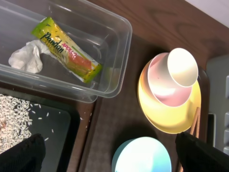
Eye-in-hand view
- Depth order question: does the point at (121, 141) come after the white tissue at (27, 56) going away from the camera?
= Yes.
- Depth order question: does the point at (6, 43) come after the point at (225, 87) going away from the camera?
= No.
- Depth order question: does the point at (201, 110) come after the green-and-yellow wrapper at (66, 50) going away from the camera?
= Yes.
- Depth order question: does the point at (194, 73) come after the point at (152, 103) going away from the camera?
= No.
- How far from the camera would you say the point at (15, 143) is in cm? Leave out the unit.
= 24.7
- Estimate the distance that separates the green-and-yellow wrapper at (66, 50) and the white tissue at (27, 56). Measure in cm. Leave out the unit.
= 6.6
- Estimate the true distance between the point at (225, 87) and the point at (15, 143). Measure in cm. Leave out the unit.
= 47.7
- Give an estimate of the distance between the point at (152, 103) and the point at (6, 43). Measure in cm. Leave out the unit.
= 31.5
